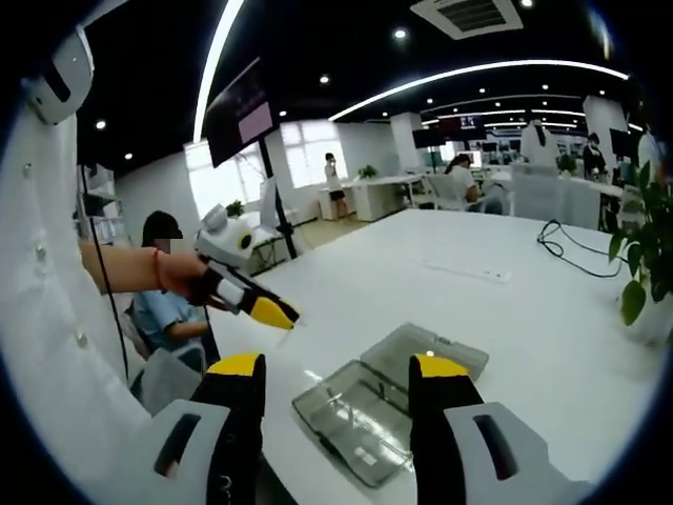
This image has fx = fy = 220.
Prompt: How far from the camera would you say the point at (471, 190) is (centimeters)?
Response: The camera sees the point at (471, 190) at a depth of 180 cm.

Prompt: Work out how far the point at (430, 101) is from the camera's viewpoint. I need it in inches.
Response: The point at (430, 101) appears at a camera distance of 169 in.

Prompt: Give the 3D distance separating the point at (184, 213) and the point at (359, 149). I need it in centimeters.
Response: The estimated distance from the point at (359, 149) to the point at (184, 213) is 477 cm.

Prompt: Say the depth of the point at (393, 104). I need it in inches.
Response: The point at (393, 104) appears at a camera distance of 184 in.

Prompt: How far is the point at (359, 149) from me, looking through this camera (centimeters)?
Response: The camera is separated from the point at (359, 149) by 571 cm.

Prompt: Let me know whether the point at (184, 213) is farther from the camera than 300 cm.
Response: Yes

